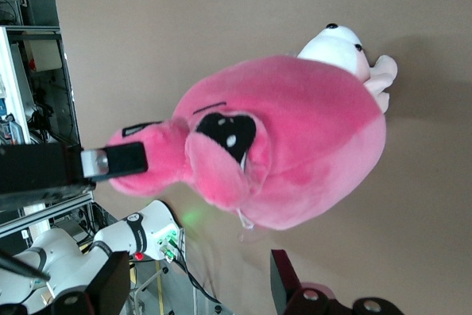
How far must you still advance to be level with the toy at (297, 139)? A rough figure will do.
That'd be 2 inches.
